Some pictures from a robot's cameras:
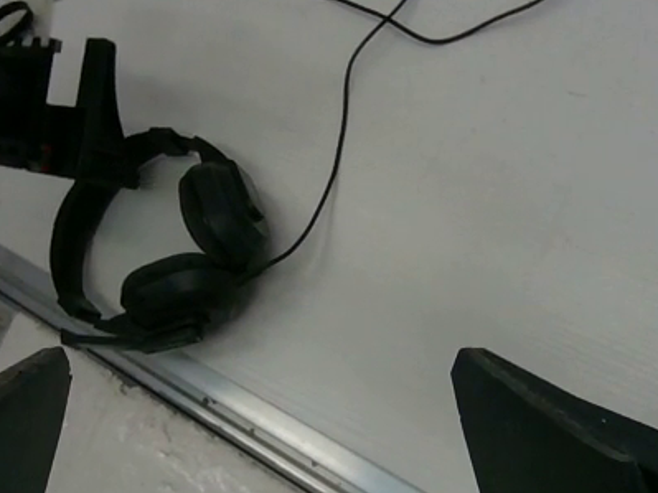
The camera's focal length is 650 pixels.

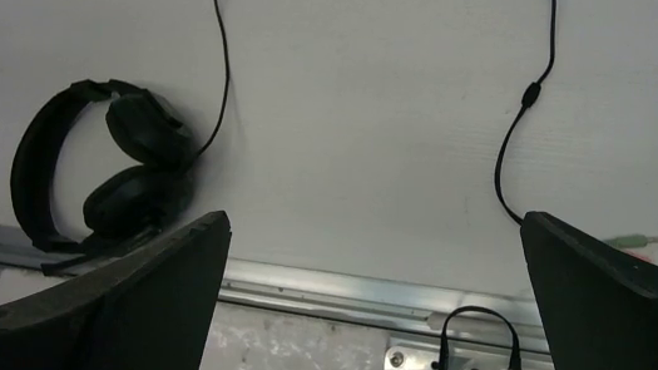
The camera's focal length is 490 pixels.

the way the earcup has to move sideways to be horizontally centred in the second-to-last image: right.
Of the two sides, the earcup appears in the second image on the left.
